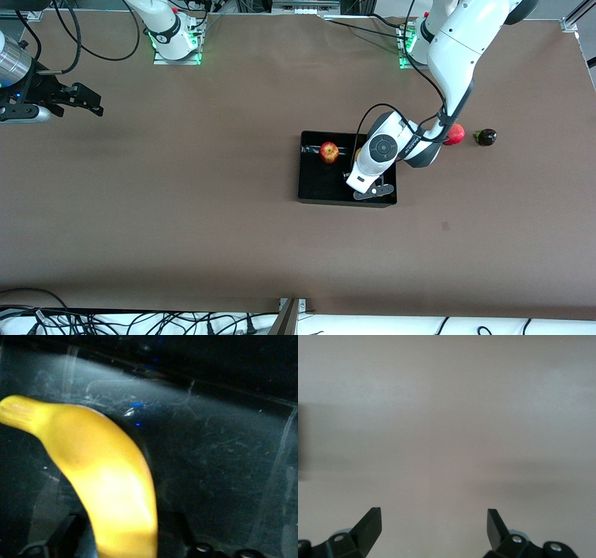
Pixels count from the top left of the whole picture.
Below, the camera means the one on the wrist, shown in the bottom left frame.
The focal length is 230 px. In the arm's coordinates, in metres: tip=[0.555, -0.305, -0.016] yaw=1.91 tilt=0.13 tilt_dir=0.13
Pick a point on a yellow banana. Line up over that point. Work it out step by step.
Yellow banana: pixel (103, 484)
Going straight down, the gripper lands at: (126, 525)
Error right in the picture ≈ -0.006 m
Error up in the picture ≈ 0.050 m
Picture right, in the arm's axes = (cos(yaw), sin(yaw)) = (cos(1.91), sin(1.91)) = (-0.333, 0.943)
Picture up, in the arm's axes = (-sin(yaw), cos(yaw)) = (-0.943, -0.333)
Move = error right * picture right + error up * picture up = -0.006 * (-0.333, 0.943) + 0.050 * (-0.943, -0.333) = (-0.045, -0.022) m
Target = tip + move = (0.555, -0.305) + (-0.045, -0.022) = (0.510, -0.327) m
Distance to move = sqrt((-0.045)^2 + (-0.022)^2) = 0.050 m
Already lined up (within 0.02 m)? 0.050 >= 0.02, so no
